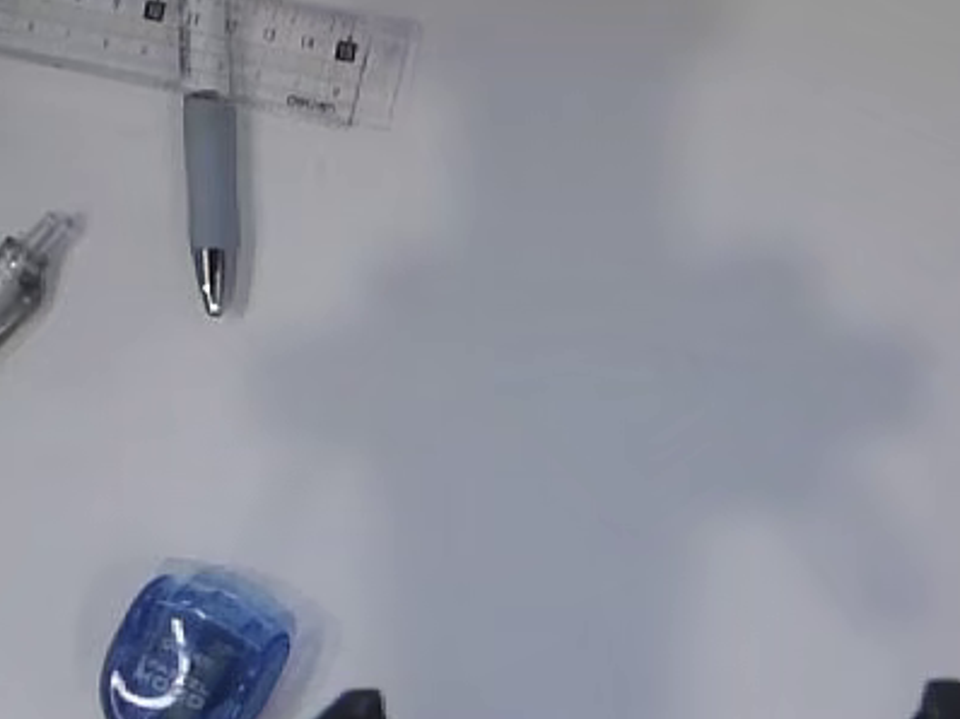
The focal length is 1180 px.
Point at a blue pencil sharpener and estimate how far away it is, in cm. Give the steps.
Position in the image: (201, 647)
Endpoints: (121, 630), (265, 702)
Apparent size = √((265 - 121)² + (702 - 630)²) = 161 px
True size ≈ 3.8 cm
Depth = focal length · true size / apparent size = 1180 · 3.8 / 161 = 27.9 cm
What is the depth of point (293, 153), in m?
0.308
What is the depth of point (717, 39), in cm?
30.7
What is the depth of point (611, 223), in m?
0.304
